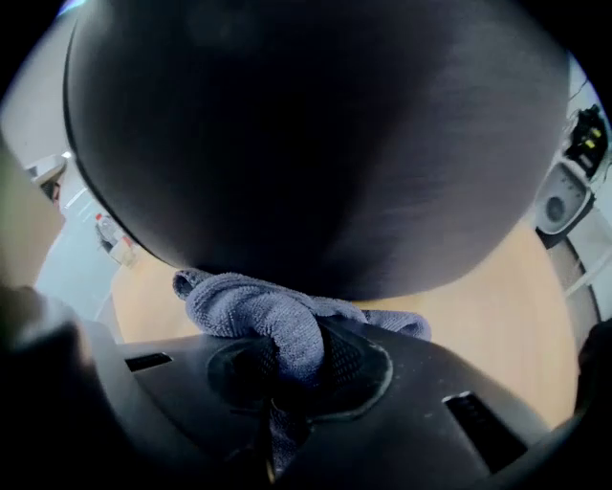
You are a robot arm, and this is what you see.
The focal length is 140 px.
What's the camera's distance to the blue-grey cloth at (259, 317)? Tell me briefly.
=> Roughly 0.082 m from the viewpoint.
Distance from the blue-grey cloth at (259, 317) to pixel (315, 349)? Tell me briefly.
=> Somewhere around 0.041 m.
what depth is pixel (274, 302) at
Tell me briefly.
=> Depth: 0.087 m.
